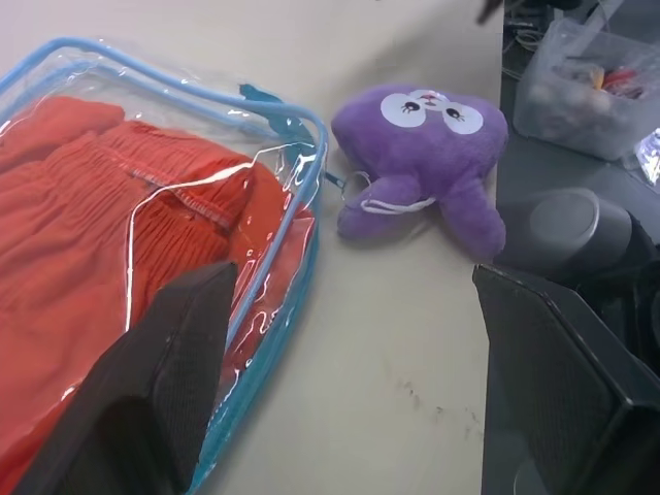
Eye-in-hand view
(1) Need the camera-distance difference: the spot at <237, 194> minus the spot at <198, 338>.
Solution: It's 11.8 cm farther away.
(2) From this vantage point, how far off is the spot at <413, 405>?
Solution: It's roughly 17.9 cm from the lens.
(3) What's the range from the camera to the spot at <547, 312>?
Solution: The camera is 7.3 cm from the spot at <547, 312>.
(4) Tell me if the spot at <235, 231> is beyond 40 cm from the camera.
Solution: no
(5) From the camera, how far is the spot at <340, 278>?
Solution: It's roughly 20.4 cm from the lens.
